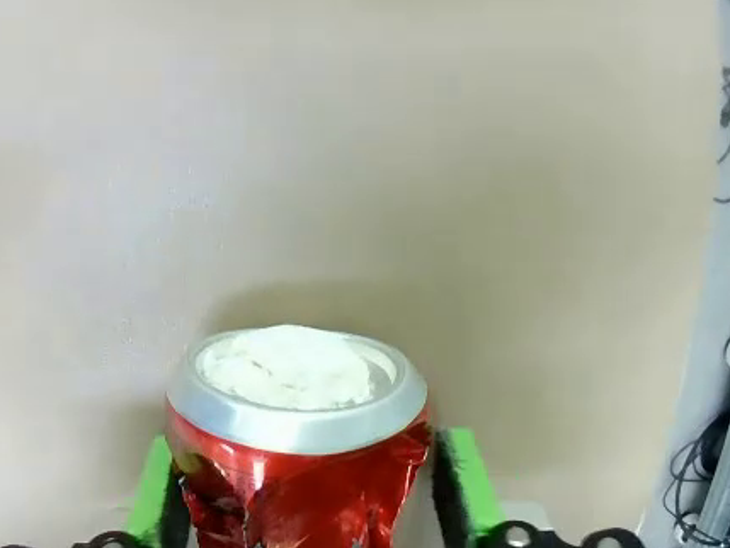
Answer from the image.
Prompt: Report the depth value at the crushed red can @ (x=302, y=516). I need it in m. Roughly is fine.
Response: I'd say 0.11m.

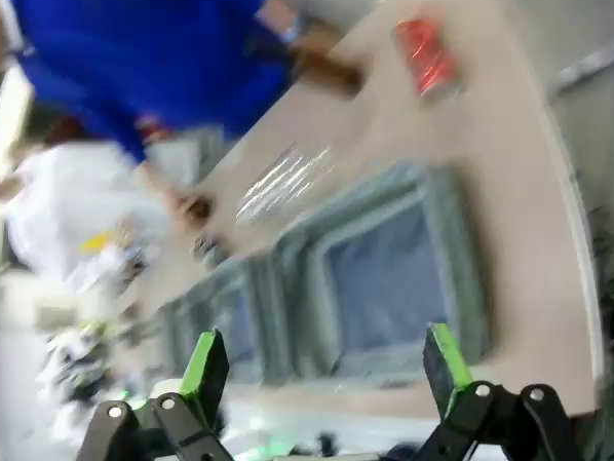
Prompt: Report the depth value at pixel (x=523, y=320). I need it in m. Roughly is fine.
Response: I'd say 0.33m.

